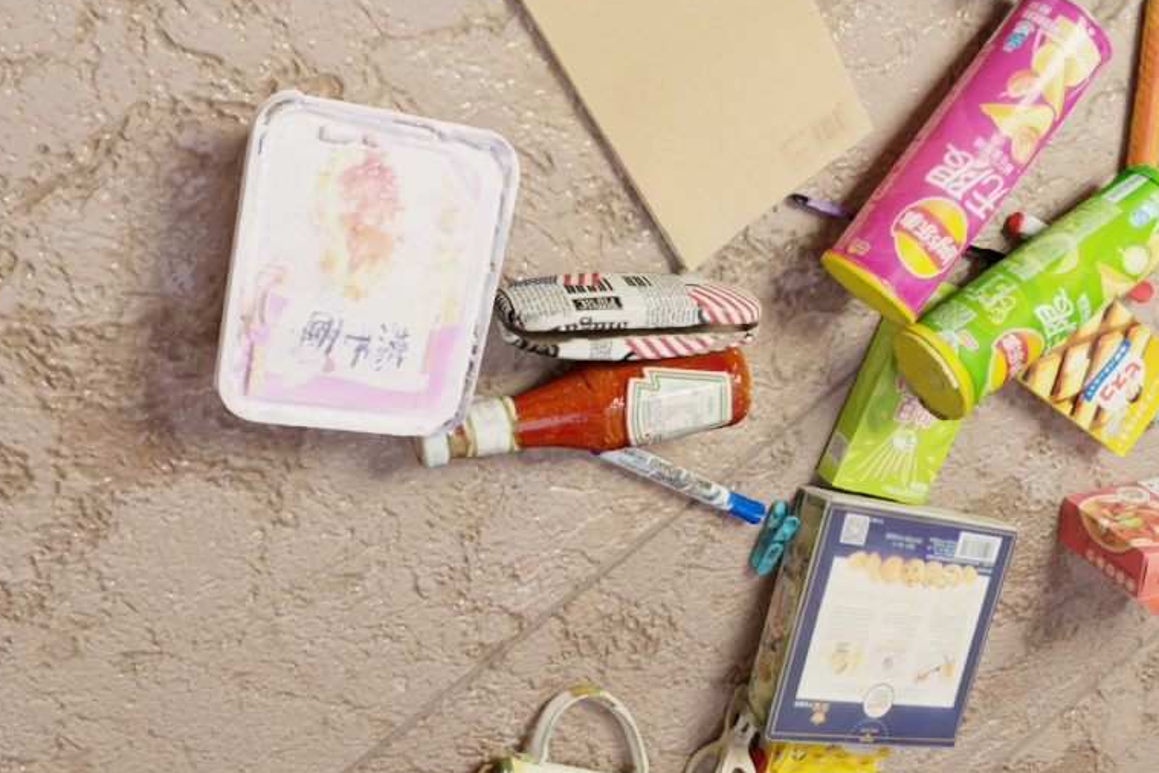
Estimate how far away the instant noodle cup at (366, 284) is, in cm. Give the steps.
Opposite edges: (395, 111), (329, 430)
Physical size ~ 17.4 cm
Apparent size = sqrt((395 - 329)**2 + (430 - 111)**2) = 326 px
Focal length ~ 1400 px
Distance from the camera = focal length * physical size / apparent size = 1400 * 17.4 / 326 = 74.7 cm
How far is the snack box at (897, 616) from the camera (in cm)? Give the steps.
Opposite edges: (909, 504), (848, 744)
Physical size ~ 18.3 cm
Apparent size = sqrt((909 - 848)**2 + (744 - 504)**2) = 248 px
Distance from the camera = focal length * physical size / apparent size = 1400 * 18.3 / 248 = 103.3 cm
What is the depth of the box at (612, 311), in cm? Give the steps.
Opposite edges: (494, 316), (761, 316)
Physical size ~ 15.9 cm
Apparent size = 761 - 494 = 267 px
Distance from the camera = focal length * physical size / apparent size = 1400 * 15.9 / 267 = 83.4 cm
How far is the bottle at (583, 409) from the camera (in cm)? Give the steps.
Opposite edges: (418, 439), (750, 405)
Physical size ~ 20.3 cm
Apparent size = sqrt((750 - 418)**2 + (439 - 405)**2) = 334 px
Distance from the camera = focal length * physical size / apparent size = 1400 * 20.3 / 334 = 85.1 cm
